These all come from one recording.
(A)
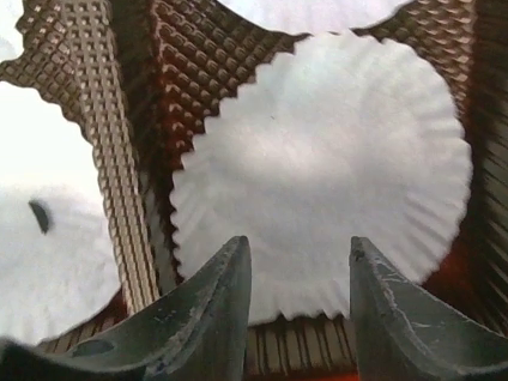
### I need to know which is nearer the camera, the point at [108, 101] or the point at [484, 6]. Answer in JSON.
{"result": "point at [108, 101]"}

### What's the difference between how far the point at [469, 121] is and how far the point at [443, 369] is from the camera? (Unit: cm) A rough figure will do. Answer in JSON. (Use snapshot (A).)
{"result_cm": 10}

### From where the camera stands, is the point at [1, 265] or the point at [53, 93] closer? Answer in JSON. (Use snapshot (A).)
{"result": "point at [53, 93]"}

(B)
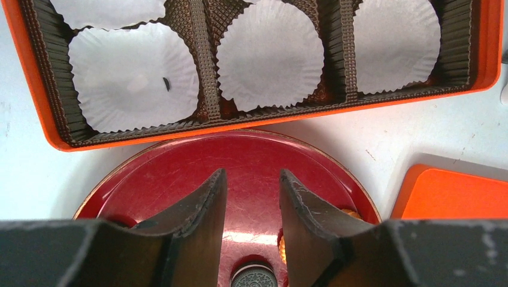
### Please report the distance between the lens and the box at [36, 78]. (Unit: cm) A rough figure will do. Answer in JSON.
{"result_cm": 16}

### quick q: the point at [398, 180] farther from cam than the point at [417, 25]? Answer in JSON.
{"result": true}

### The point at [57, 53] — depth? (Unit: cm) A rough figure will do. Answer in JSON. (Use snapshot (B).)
{"result_cm": 17}

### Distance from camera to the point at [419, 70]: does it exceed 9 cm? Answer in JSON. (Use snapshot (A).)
{"result": true}

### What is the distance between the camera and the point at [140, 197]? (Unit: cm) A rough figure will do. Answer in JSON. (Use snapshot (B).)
{"result_cm": 23}

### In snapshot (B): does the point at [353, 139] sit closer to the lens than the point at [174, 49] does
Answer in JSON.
{"result": false}

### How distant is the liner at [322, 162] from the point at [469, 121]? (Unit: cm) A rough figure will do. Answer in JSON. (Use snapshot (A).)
{"result_cm": 5}

